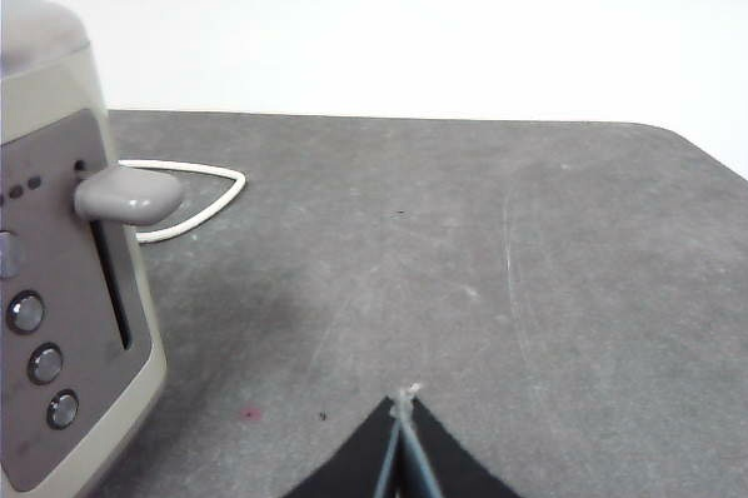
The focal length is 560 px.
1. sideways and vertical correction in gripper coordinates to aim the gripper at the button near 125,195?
Left 3.7 inches; up 1.4 inches.
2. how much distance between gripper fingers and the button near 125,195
4.9 inches.
